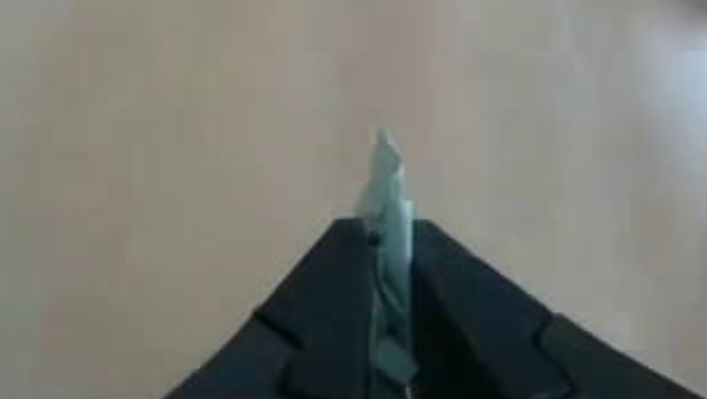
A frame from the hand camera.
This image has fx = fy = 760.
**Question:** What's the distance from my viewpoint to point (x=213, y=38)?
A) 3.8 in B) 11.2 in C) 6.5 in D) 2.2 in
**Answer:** C

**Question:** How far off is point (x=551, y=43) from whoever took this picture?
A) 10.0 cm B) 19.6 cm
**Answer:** B

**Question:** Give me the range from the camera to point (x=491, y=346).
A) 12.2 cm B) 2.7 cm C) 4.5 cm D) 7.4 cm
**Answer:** D

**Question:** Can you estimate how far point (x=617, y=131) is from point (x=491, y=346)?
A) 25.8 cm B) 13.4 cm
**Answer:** B

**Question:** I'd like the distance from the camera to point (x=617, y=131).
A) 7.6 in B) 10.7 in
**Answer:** A

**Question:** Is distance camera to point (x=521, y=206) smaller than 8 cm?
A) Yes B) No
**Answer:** B

